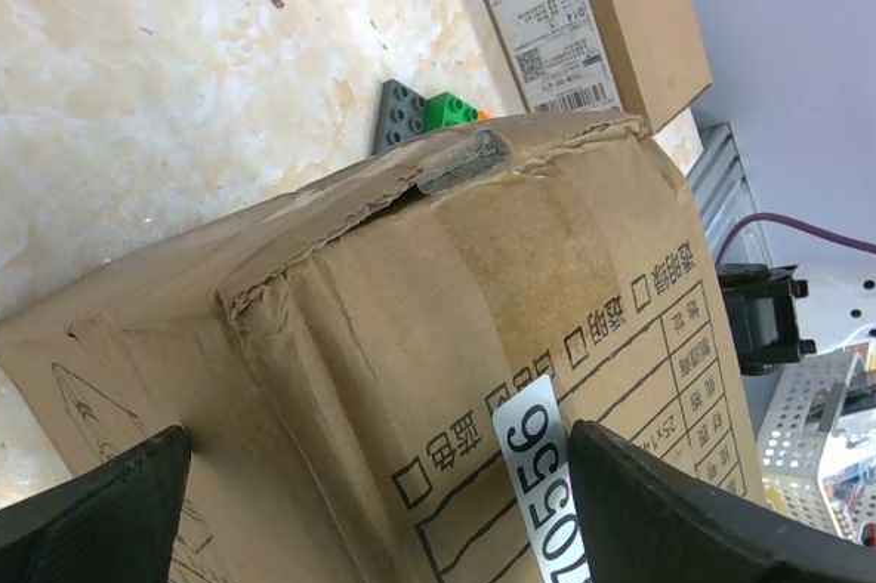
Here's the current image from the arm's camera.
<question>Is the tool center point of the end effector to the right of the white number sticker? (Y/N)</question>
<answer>N</answer>
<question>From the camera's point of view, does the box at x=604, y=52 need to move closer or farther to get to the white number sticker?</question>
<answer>closer</answer>
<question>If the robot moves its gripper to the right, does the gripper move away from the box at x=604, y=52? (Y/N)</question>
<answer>N</answer>
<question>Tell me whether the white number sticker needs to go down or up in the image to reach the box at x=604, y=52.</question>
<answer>up</answer>
